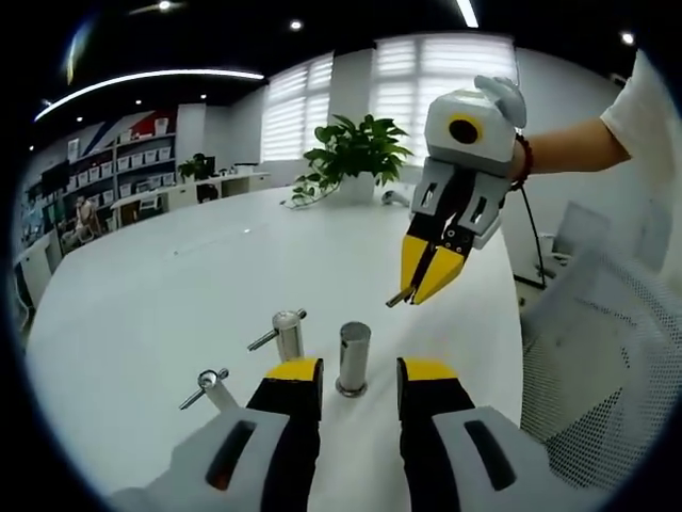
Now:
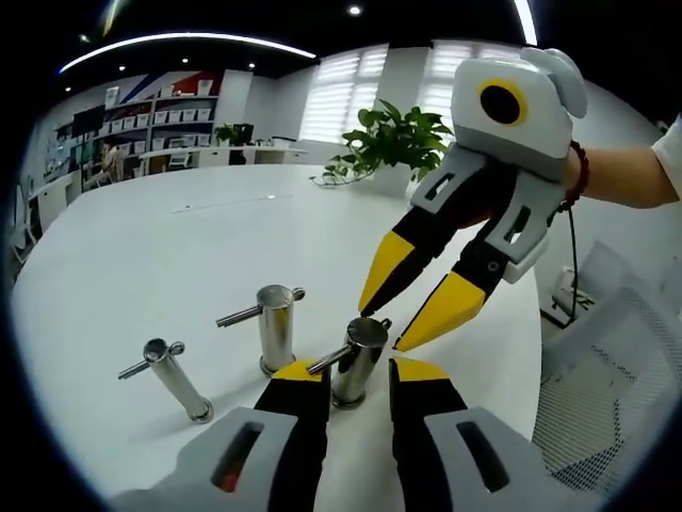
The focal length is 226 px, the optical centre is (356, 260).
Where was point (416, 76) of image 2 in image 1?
[364, 79]
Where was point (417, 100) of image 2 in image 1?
[368, 105]
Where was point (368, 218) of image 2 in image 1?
[342, 231]
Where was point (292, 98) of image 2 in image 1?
[247, 122]
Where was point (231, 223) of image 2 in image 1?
[221, 262]
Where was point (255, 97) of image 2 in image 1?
[211, 128]
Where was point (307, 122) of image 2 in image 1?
[266, 143]
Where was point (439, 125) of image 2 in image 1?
[393, 128]
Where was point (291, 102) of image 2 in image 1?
[247, 127]
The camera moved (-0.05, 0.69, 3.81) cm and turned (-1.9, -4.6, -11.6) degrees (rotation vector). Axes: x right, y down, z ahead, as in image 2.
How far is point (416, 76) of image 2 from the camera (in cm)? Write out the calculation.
Same point in image 1: (364, 79)
Lens distortion: too large to triangulate
Depth ≈ 206.3 cm
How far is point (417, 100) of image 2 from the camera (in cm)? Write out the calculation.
Same point in image 1: (368, 105)
Lens distortion: too large to triangulate
Depth ≈ 218.0 cm
